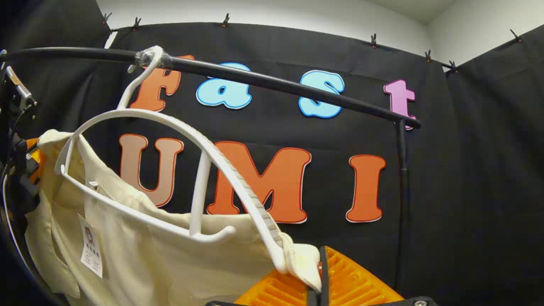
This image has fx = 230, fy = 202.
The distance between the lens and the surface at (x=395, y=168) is 0.878 metres.
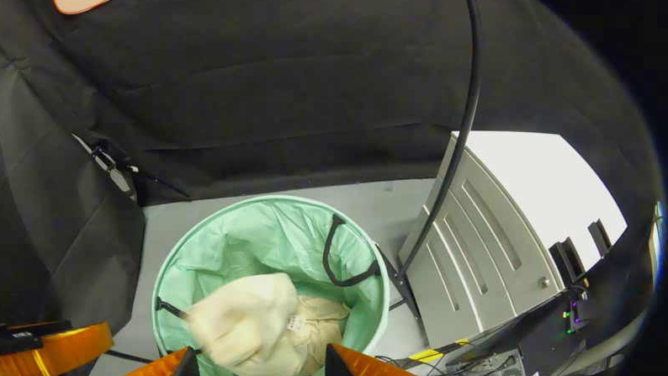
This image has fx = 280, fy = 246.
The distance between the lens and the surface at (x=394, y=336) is 0.737 metres.
